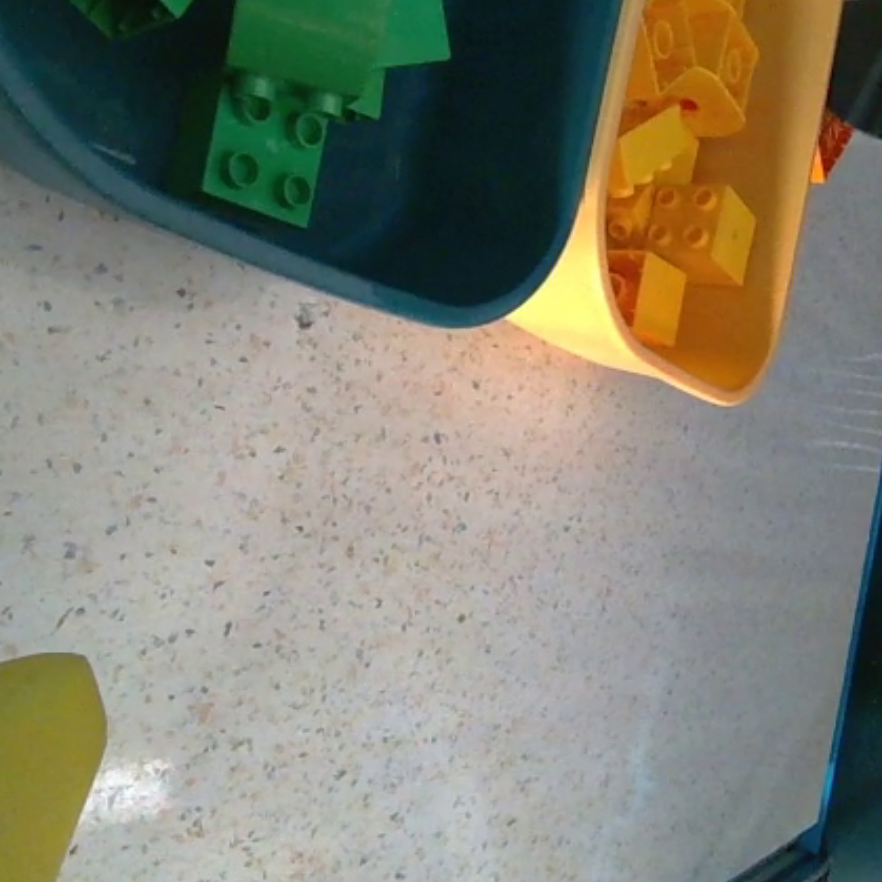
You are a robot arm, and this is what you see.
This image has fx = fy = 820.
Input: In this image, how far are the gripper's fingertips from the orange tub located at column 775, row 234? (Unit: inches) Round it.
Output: Distance from the claw tips to the orange tub located at column 775, row 234 is estimated at 12 inches.
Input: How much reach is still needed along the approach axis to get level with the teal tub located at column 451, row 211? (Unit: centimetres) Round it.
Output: The approach-axis offset between the TCP and the teal tub located at column 451, row 211 is 18 centimetres.
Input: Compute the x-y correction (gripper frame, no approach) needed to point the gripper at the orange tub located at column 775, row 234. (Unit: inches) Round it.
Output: The alignment correction needed for the orange tub located at column 775, row 234 in the tool frame is 5 inches to the right and 1 inch down.
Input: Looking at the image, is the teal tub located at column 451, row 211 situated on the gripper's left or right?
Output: The lateral correction needed for the teal tub located at column 451, row 211 is to the left.
